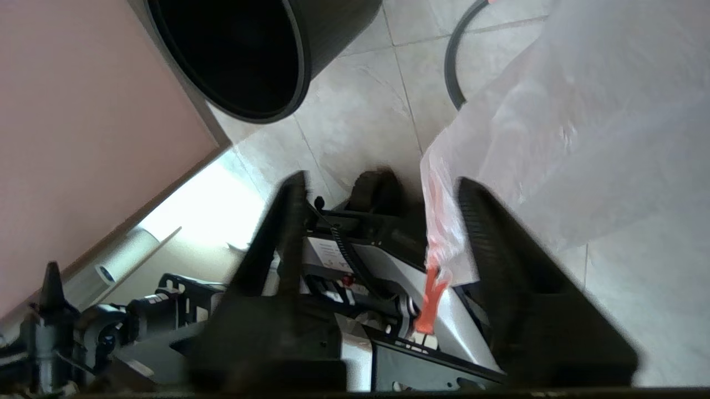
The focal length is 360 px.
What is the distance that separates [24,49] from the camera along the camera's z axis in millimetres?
702

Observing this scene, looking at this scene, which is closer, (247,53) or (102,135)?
(247,53)

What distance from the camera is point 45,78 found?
729 millimetres

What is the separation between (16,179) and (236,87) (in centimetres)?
51.6

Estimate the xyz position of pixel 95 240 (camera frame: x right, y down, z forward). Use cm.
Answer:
(-60.4, 9.5, 81.9)

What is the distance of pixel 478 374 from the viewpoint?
0.411 meters

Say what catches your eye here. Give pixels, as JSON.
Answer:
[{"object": "full trash bag", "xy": [554, 139]}]

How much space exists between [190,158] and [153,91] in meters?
0.194

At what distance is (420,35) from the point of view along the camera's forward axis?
624 millimetres

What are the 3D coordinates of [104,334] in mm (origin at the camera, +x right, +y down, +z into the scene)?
(-455, 243, 637)

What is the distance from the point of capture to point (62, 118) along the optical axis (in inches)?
29.65

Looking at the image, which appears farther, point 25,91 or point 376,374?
point 25,91

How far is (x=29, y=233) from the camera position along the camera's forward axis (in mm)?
722

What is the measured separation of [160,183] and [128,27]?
0.383 m

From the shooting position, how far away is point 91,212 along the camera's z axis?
2.638ft

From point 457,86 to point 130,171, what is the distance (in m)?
0.781

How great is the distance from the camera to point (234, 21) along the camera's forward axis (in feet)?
1.897
